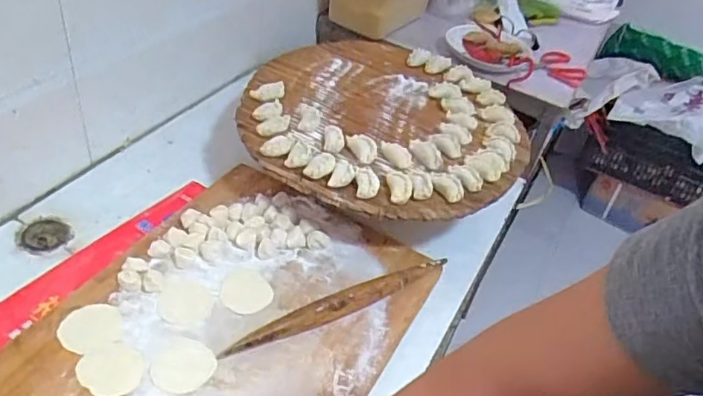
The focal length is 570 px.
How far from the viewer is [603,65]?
1840mm

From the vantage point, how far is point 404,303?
796 mm

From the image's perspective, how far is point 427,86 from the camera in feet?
3.345

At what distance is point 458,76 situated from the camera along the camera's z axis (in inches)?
40.53

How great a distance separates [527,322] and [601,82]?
1.660 meters

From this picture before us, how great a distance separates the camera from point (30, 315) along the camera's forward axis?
704 millimetres

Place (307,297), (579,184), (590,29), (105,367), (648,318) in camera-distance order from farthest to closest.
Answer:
(579,184)
(590,29)
(307,297)
(105,367)
(648,318)

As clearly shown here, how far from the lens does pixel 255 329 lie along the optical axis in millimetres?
706

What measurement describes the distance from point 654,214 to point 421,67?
56.14 inches

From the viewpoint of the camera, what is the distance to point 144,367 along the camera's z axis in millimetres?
654

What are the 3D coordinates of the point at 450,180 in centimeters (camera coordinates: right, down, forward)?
(13.9, -2.5, 80.5)

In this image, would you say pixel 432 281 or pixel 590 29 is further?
pixel 590 29

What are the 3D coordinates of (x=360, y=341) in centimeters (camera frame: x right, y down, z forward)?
(1.1, 18.1, 72.6)

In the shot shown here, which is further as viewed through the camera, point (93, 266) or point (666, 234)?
point (93, 266)

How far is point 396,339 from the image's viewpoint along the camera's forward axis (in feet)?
2.440

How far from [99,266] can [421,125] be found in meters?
0.528

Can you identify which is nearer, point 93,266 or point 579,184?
point 93,266

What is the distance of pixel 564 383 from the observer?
1.257ft

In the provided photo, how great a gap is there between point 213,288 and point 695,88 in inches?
69.62

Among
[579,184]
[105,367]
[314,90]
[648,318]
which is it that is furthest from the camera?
[579,184]

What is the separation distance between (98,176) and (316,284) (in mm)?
406

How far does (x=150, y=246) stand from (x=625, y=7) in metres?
1.373

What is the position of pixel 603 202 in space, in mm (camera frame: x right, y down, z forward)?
(924, 15, 2102)
